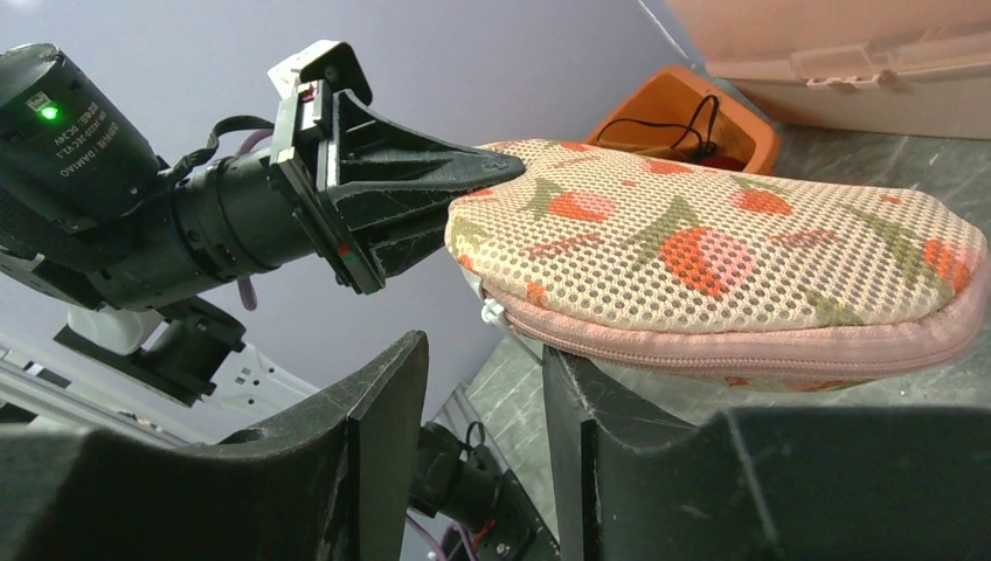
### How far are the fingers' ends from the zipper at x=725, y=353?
6.6 cm

